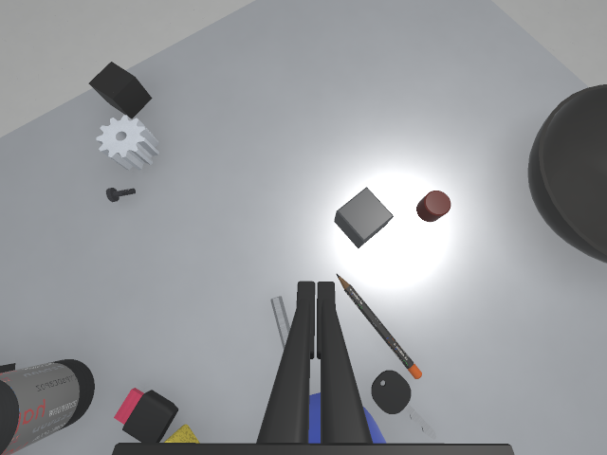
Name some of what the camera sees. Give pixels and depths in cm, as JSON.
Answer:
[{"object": "cylinder", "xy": [433, 206], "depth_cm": 23.3}, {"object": "key", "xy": [396, 398], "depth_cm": 21.6}, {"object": "plug", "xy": [146, 415], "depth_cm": 21.2}, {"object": "bottle", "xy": [4, 409], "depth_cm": 16.8}, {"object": "bolt", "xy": [116, 193], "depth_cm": 26.0}, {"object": "pencil", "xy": [380, 329], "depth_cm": 22.5}]

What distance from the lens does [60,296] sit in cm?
24.9

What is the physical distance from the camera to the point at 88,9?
3.764ft

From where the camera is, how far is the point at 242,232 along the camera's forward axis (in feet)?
0.840

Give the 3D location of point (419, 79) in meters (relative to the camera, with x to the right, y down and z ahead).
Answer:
(0.116, -0.148, 0.288)

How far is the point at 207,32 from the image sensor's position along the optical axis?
31.1 cm

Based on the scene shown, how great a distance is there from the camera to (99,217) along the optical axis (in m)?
0.264

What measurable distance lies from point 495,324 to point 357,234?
0.441 ft

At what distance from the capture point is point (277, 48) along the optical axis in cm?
30.3

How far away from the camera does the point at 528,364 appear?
0.220m

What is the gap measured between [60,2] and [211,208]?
4.830 ft

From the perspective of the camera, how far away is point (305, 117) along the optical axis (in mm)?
282

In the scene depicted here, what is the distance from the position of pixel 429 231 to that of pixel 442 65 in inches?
6.89

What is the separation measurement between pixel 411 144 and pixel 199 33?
0.797 feet

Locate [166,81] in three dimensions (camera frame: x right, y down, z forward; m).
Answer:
(-0.132, -0.143, 0.297)
